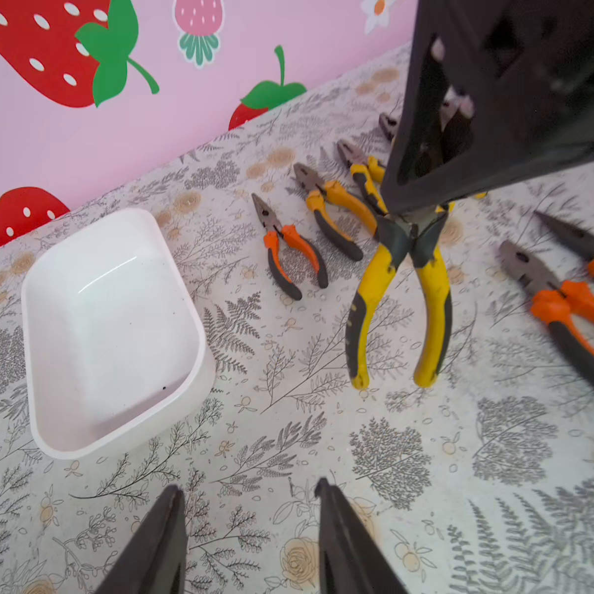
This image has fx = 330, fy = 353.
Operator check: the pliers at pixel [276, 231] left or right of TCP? Right
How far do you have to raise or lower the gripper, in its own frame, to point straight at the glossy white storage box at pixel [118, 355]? Down 4.5 inches
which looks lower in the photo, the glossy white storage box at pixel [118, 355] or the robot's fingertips The robot's fingertips
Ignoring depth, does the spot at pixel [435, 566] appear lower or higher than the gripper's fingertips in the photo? Lower
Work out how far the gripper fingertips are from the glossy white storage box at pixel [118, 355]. 11.8 inches
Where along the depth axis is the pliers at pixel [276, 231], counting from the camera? 14.6 inches
